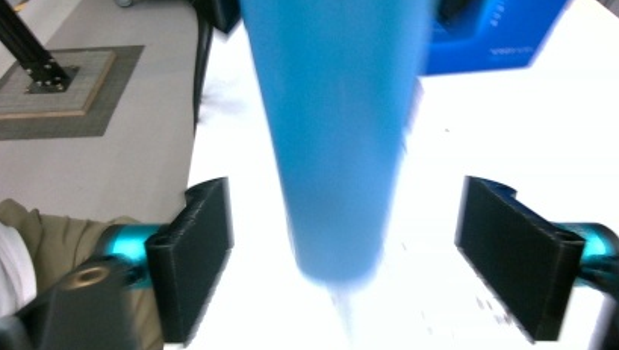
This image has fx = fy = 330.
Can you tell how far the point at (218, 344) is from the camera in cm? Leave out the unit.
22.2
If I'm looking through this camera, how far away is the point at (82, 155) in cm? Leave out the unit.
117.6
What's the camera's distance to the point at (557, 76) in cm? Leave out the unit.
37.9
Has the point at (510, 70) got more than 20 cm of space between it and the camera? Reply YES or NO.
YES.
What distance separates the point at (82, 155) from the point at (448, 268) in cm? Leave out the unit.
131.6
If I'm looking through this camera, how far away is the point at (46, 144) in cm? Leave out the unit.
121.3
